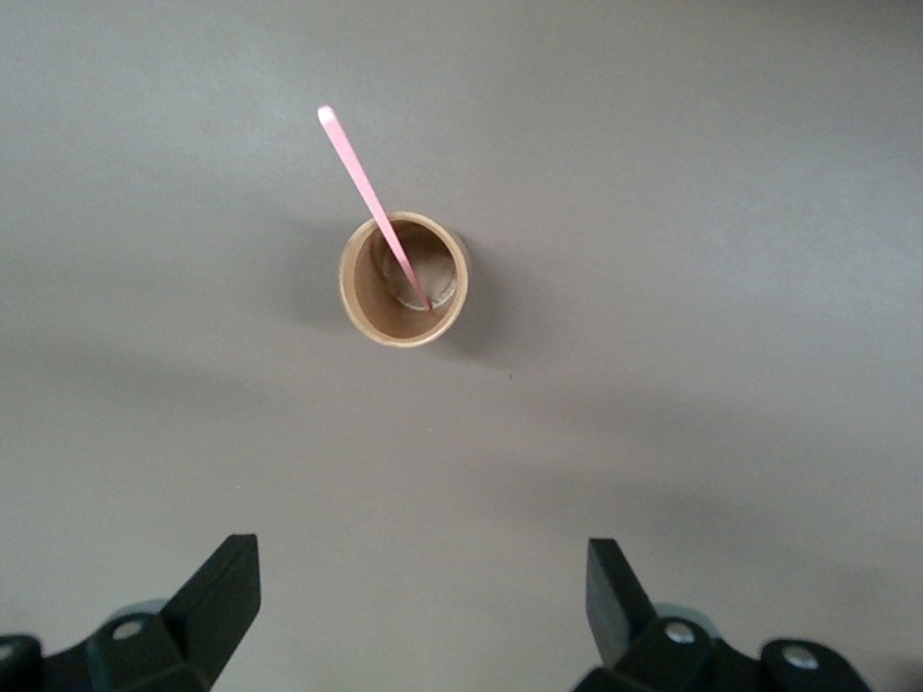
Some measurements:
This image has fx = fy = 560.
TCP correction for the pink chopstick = left by 4.5 centimeters and up by 13.8 centimeters
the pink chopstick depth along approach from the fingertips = 13.9 centimeters
